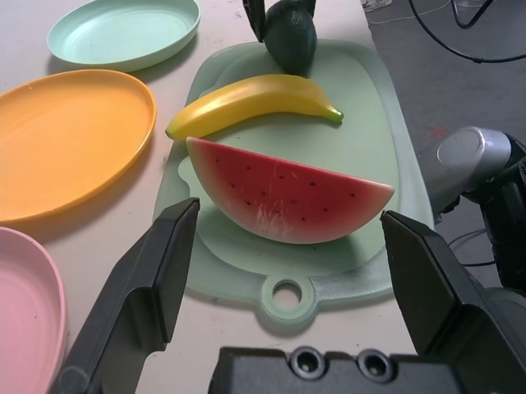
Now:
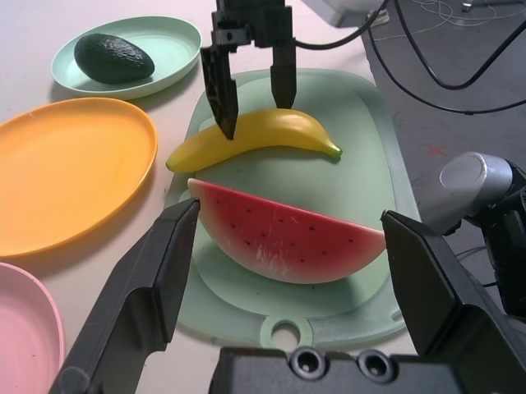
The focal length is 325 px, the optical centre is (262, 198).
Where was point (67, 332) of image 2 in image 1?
[69, 297]
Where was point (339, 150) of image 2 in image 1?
[341, 114]
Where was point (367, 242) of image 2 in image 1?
[370, 196]
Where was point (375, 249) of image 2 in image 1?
[377, 204]
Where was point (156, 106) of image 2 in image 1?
[155, 78]
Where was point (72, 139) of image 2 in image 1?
[71, 111]
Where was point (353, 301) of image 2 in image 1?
[356, 260]
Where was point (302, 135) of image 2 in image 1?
[304, 100]
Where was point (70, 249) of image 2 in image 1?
[70, 216]
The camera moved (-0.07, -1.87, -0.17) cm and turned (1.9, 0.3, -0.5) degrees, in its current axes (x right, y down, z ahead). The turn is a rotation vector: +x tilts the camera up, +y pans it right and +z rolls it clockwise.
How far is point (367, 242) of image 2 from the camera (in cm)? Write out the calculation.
In image 1: (370, 196)
Lens distortion: small
With the camera's turn undone = (370, 196) rotated by (-1.9, -0.3, 0.5) degrees = (368, 208)
Disparity in y = 208 - 242 = -34 px
Pixels from centre = 208 - 198 = 10 px
Depth = (focal length * move down - pixels from centre * move ahead) / disparity = (325 * (-1.87) - 10 * (-0.17)) / (-34) = (-607.75 - (-1.7)) / (-34) = -606.05 / (-34) = 17.8 cm
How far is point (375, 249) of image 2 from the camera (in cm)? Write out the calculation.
In image 1: (377, 204)
Lens distortion: small
With the camera's turn undone = (377, 204) rotated by (-1.9, -0.3, 0.5) degrees = (375, 216)
Disparity in y = 216 - 249 = -33 px
Pixels from centre = 216 - 198 = 18 px
Depth = (focal length * move down - pixels from centre * move ahead) / disparity = (325 * (-1.87) - 18 * (-0.17)) / (-33) = (-607.75 - (-3.06)) / (-33) = -604.69 / (-33) = 18.3 cm
